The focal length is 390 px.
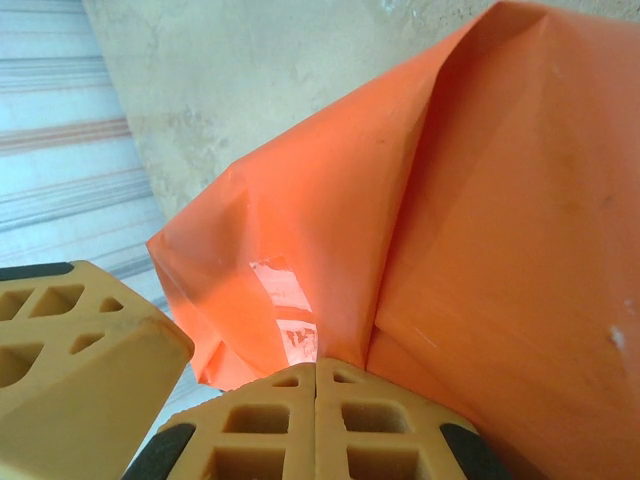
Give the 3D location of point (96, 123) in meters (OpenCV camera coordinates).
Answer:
(-0.352, -0.182, 0.622)

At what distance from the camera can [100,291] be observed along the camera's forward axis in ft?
0.31

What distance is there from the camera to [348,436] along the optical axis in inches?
2.38

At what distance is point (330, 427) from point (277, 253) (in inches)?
1.62

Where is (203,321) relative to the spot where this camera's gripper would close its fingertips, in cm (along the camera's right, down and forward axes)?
(-4.1, -0.4, 4.5)

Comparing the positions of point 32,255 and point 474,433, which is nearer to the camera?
point 474,433

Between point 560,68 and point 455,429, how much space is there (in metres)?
0.05

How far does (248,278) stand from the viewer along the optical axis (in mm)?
106

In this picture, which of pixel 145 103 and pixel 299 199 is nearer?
pixel 299 199

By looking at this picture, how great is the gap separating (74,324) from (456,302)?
79 mm

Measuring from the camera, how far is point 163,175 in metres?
0.56

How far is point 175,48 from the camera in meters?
0.42

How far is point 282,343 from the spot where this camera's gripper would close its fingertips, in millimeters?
18

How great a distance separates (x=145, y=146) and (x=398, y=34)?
0.47 metres

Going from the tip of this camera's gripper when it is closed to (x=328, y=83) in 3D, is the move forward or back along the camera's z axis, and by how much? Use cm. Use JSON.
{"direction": "forward", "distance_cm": 17.4}

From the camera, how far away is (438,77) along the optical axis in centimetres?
5.0

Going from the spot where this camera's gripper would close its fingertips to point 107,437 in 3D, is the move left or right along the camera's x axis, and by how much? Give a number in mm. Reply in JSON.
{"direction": "left", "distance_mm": 44}

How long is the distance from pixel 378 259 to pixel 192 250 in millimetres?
76

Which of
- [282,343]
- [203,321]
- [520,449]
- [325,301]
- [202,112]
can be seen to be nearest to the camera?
[520,449]

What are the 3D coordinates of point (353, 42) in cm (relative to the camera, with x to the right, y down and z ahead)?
(2.2, -12.0, 24.2)

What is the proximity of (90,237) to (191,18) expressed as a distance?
38.1 cm

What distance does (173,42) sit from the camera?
418mm

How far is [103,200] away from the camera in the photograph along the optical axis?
2.021 feet

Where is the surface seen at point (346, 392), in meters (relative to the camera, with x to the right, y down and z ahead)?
(0.006, 0.030, 0.075)

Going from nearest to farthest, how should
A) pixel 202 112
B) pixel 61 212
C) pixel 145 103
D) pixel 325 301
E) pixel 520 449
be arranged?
pixel 520 449, pixel 325 301, pixel 202 112, pixel 145 103, pixel 61 212

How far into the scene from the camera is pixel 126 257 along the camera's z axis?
62.5cm

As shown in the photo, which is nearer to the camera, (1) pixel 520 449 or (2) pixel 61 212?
(1) pixel 520 449
